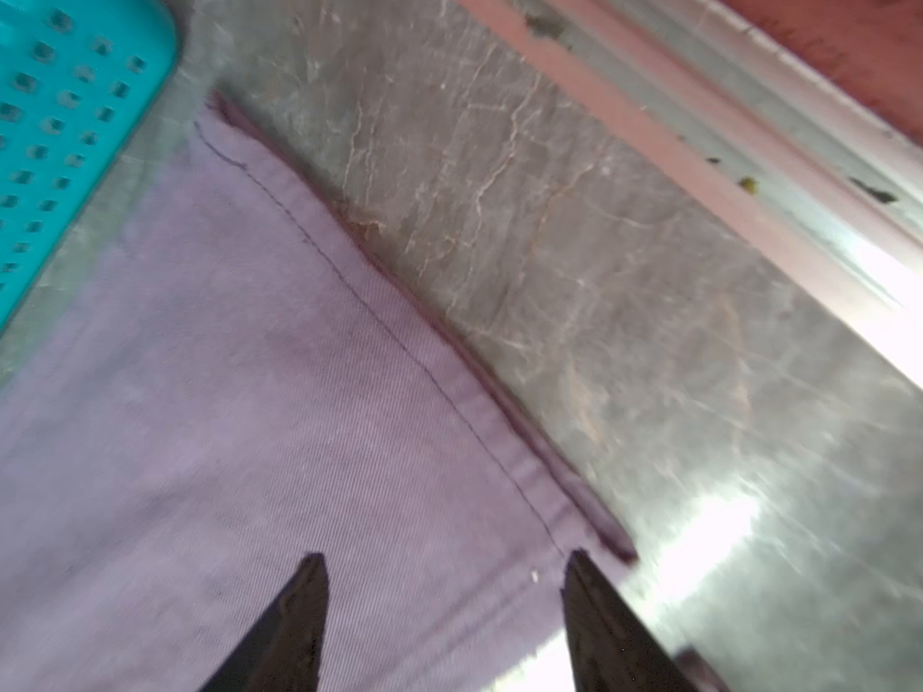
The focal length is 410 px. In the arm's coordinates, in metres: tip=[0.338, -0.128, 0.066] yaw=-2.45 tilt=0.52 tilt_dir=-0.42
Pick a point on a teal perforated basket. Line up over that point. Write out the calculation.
Teal perforated basket: at (12, 80)
Spot straight below the gripper: (481, 501)
Error right in the picture ≈ -0.133 m
Error up in the picture ≈ 0.125 m
Picture right, in the arm's axes = (cos(yaw), sin(yaw)) = (cos(-2.45), sin(-2.45)) = (-0.770, -0.638)
Picture up, in the arm's axes = (-sin(yaw), cos(yaw)) = (0.638, -0.770)
Move = error right * picture right + error up * picture up = -0.133 * (-0.770, -0.638) + 0.125 * (0.638, -0.770) = (0.182, -0.011) m
Target = tip + move = (0.338, -0.128) + (0.182, -0.011) = (0.520, -0.139) m
Distance to move = sqrt(0.182^2 + (-0.011)^2) = 0.182 m
Lined up already (within 0.02 m)? 0.182 >= 0.02, so no
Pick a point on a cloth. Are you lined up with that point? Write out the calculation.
Cloth: at (245, 415)
Spot straight below the gripper: (481, 501)
Error right in the picture ≈ -0.096 m
Error up in the picture ≈ 0.025 m
Picture right, in the arm's axes = (cos(yaw), sin(yaw)) = (cos(-2.45), sin(-2.45)) = (-0.770, -0.638)
Picture up, in the arm's axes = (-sin(yaw), cos(yaw)) = (0.638, -0.770)
Move = error right * picture right + error up * picture up = -0.096 * (-0.770, -0.638) + 0.025 * (0.638, -0.770) = (0.090, 0.042) m
Target = tip + move = (0.338, -0.128) + (0.090, 0.042) = (0.428, -0.086) m
Distance to move = sqrt(0.090^2 + 0.042^2) = 0.099 m
Lined up (within 0.02 m)? 0.099 >= 0.02, so no
